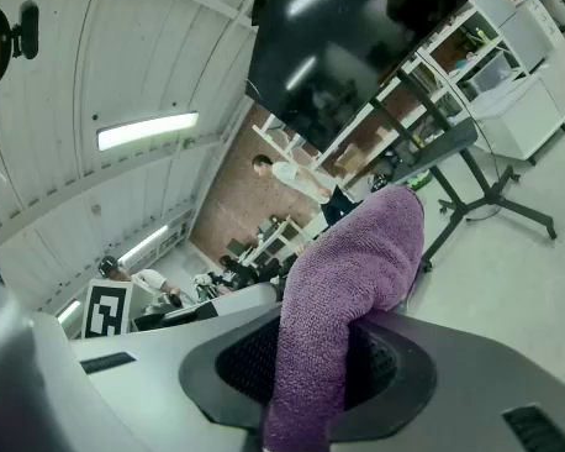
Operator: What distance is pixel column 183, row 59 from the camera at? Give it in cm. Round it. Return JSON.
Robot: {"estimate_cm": 156}
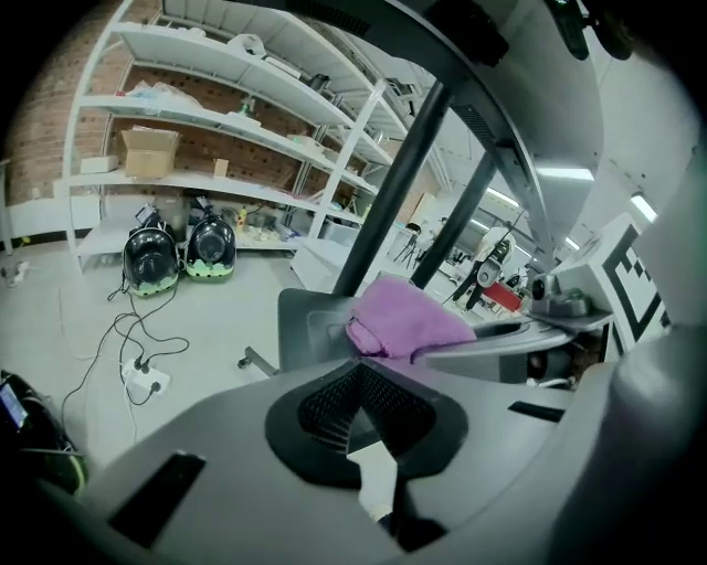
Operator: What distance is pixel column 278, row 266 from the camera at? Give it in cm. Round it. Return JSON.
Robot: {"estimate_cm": 149}
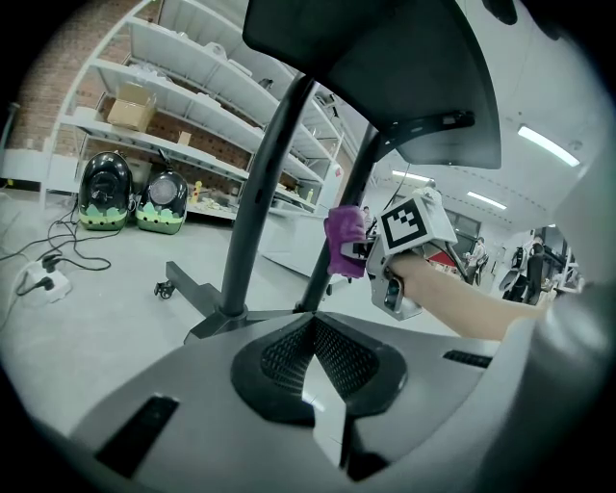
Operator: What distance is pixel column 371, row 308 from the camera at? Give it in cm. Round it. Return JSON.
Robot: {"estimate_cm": 80}
